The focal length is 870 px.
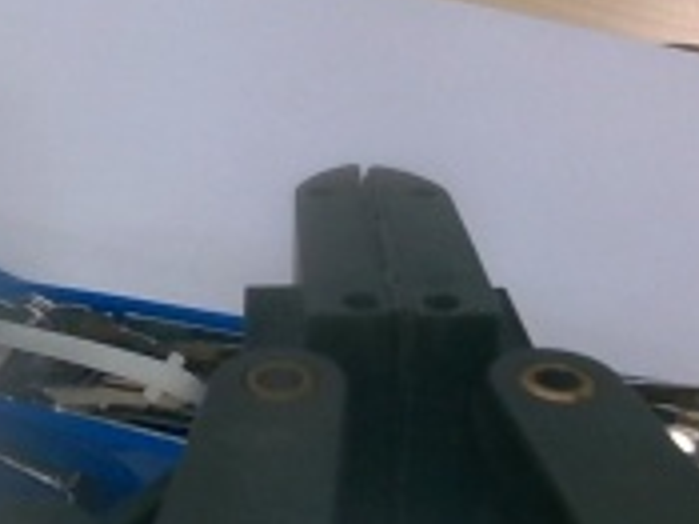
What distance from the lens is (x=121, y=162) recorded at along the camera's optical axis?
8.39 inches

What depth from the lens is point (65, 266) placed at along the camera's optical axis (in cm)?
18.7

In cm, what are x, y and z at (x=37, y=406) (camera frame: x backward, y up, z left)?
(-12.4, -2.1, 4.5)

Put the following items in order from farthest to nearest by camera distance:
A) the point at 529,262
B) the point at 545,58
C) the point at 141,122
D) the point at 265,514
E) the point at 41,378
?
1. the point at 545,58
2. the point at 141,122
3. the point at 529,262
4. the point at 41,378
5. the point at 265,514

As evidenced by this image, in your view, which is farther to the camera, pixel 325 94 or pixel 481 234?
pixel 325 94

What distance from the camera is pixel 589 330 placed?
0.182 m

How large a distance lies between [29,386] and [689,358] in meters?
0.124

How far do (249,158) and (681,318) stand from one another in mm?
105

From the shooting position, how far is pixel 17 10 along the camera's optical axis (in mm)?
264

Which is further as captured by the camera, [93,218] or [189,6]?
[189,6]

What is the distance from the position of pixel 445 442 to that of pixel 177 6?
22.3 centimetres

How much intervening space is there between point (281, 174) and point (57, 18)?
10.4cm

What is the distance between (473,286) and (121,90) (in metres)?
0.180

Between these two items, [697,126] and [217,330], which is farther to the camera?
[697,126]

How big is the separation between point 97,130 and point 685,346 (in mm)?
148

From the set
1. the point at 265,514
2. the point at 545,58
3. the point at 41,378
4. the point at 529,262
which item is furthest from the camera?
the point at 545,58

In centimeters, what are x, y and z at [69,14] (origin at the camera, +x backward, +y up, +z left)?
(-26.2, 7.8, 8.8)

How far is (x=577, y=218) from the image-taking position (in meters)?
0.205

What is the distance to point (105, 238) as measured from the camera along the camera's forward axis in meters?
0.194

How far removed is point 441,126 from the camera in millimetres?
228

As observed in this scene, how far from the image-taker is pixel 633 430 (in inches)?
2.46

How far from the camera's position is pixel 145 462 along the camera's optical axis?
0.396ft

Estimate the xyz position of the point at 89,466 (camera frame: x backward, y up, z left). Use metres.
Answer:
(-0.120, -0.028, 0.036)
